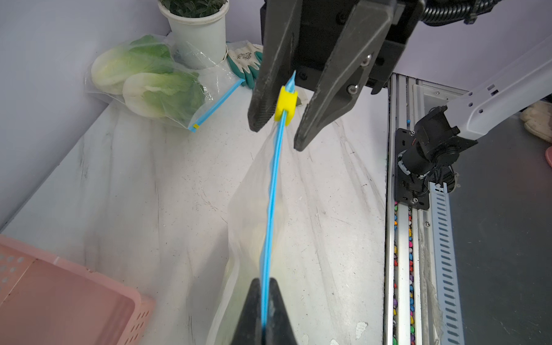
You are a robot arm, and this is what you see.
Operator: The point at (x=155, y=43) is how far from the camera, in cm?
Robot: 47.2 cm
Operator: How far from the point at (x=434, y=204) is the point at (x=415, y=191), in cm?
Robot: 5.3 cm
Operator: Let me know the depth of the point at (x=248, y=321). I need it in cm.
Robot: 6.8 cm
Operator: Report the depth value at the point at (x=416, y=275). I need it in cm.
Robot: 41.0 cm
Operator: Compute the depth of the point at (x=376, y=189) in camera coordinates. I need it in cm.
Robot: 48.4 cm
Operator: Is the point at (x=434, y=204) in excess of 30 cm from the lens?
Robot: yes
